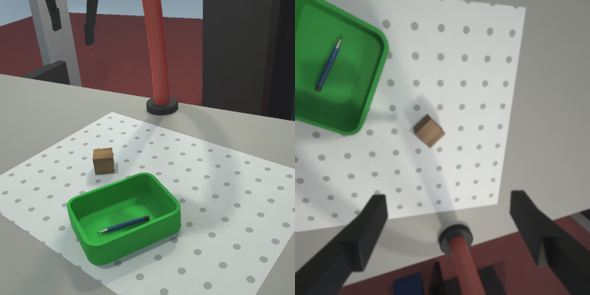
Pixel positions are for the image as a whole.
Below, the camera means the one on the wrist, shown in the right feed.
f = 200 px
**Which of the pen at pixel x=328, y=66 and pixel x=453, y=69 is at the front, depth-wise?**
That would be the pen at pixel x=328, y=66.

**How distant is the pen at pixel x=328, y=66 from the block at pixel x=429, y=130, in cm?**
Approximately 18.9 centimeters.

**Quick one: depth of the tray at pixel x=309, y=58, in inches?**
Close to 12.6 inches.

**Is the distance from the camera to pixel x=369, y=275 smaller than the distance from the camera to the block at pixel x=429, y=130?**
no

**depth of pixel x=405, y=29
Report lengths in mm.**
336 millimeters from the camera.

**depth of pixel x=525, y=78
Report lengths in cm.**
41.3 centimeters.

